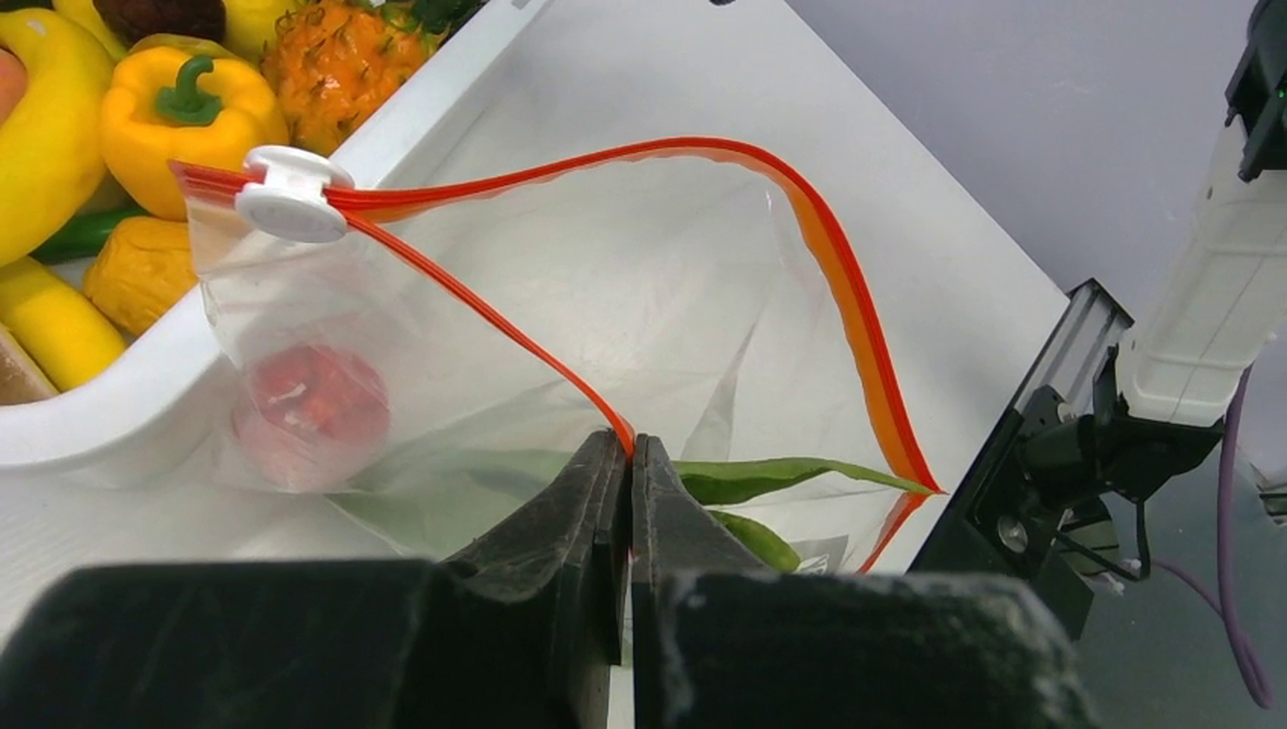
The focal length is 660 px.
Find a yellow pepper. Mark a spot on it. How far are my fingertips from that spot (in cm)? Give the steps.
Where the fingertips would meet: at (631, 445), depth ≈ 14.9 cm
Yellow pepper: at (190, 105), depth ≈ 29.7 cm
Forward = object depth − fingertip depth = 29.7 − 14.9 = 14.8 cm
Right of the fingertips ≈ -20.6 cm
Down from the fingertips ≈ -13.8 cm
Straight-line distance = √(forward² + right² + down²) = √(14.8² + (-20.6)² + (-13.8)²) = 28.9 cm
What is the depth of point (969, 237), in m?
0.691
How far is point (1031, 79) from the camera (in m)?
0.668
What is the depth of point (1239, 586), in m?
0.619
